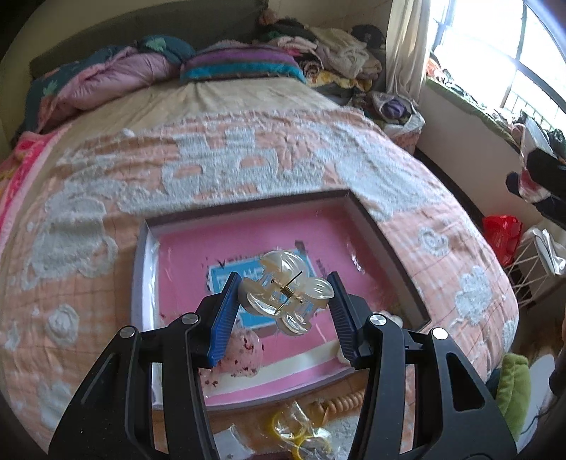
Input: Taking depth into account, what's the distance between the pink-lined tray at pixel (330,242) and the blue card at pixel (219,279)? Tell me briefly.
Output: Around 15.2 cm.
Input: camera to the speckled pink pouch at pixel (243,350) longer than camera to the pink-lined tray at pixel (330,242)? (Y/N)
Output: N
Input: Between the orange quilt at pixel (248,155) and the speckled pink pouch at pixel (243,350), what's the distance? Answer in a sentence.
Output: That's roughly 35.5 cm.
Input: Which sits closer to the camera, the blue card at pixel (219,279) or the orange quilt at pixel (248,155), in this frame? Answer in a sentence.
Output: That's the blue card.
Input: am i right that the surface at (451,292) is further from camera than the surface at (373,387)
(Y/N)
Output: Y
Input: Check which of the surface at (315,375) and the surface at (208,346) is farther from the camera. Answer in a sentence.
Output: The farther one is the surface at (315,375).
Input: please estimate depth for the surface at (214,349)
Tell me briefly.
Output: Depth: 6.6 cm.
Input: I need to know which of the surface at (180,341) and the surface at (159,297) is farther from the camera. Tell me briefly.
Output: Probably the surface at (159,297).
